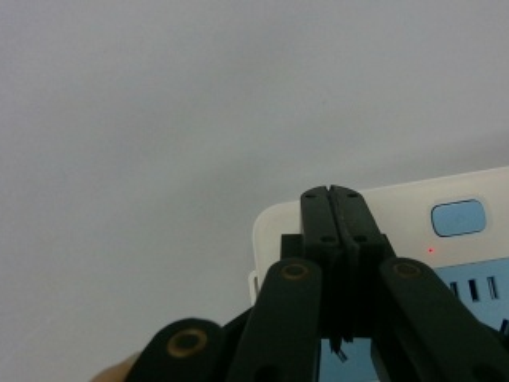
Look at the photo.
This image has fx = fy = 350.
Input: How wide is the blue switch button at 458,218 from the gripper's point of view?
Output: 0.5 inches
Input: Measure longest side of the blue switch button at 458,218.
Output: 0.7 inches
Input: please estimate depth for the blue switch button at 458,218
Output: 4.8 inches
